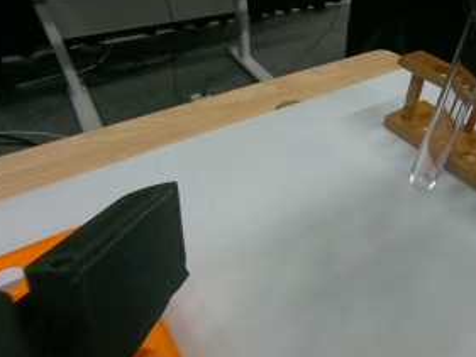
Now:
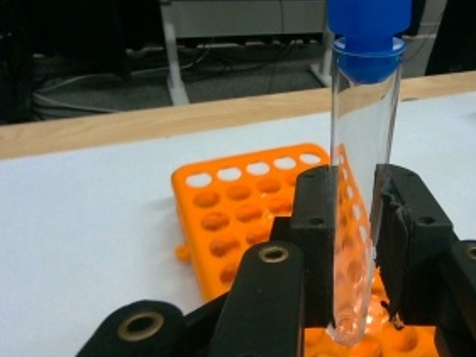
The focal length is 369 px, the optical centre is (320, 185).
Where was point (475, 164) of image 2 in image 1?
[345, 186]
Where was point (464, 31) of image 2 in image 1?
out of view
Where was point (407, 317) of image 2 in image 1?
on the gripper
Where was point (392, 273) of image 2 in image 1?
on the gripper
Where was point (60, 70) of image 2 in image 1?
out of view
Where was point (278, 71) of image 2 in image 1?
[195, 60]
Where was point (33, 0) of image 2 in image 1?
out of view
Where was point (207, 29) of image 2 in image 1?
[100, 25]
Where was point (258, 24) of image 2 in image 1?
[159, 12]
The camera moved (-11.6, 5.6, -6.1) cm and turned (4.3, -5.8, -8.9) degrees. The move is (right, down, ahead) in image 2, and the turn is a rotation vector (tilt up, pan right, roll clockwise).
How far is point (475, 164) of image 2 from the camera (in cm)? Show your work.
Match in image 1: (345, 186)
Lens distortion: small
Corrected for the turn = (345, 186) rotated by (-4.3, 5.8, 8.9) degrees = (380, 221)
Shift in x = 380 − 475 = -95 px
Pixels from centre = 380 − 320 = 60 px
Depth = (focal length × move right − pixels from centre × move ahead) ÷ shift = (369 × (-11.6) − 60 × (-6.1)) ÷ (-95) = (-4280.4 − (-366)) ÷ (-95) = -3914.4 ÷ (-95) = 41.2 cm
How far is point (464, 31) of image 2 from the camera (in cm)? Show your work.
Match in image 1: out of view, so can't triangulate
Depth by eye ≈ 139.8 cm
